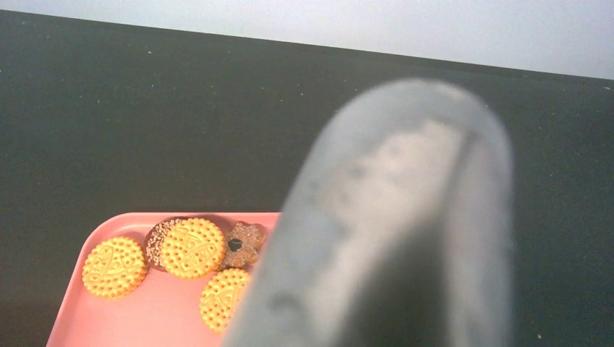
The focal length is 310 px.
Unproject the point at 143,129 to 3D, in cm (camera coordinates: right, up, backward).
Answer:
(-17.0, 4.8, -33.2)

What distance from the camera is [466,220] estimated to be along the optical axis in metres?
0.282

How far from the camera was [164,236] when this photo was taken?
25.1 cm

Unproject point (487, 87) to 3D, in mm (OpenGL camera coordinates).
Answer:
(225, 106, -379)

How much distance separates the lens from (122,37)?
16.23 inches

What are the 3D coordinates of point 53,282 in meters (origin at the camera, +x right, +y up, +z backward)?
(-0.202, -0.087, -0.250)

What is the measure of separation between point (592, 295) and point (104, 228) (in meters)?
0.410

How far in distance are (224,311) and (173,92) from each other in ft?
0.834

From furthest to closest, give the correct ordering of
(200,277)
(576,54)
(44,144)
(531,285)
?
(576,54), (44,144), (531,285), (200,277)

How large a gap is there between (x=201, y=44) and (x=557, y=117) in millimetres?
442

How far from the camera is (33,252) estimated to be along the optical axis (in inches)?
10.32

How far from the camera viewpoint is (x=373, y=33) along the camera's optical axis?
409 mm

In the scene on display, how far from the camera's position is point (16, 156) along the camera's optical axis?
312mm

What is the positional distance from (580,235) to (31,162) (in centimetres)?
52.8

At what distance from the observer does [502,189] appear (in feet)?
0.999

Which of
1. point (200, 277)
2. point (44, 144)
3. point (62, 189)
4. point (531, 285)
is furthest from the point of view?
point (44, 144)

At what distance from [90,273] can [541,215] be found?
1.297ft

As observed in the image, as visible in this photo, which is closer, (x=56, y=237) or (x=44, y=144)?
(x=56, y=237)

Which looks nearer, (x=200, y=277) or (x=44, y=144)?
(x=200, y=277)

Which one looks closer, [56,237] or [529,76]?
[56,237]

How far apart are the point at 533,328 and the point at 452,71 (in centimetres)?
29.3

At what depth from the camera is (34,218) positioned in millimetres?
277

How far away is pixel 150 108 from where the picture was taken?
34.8cm
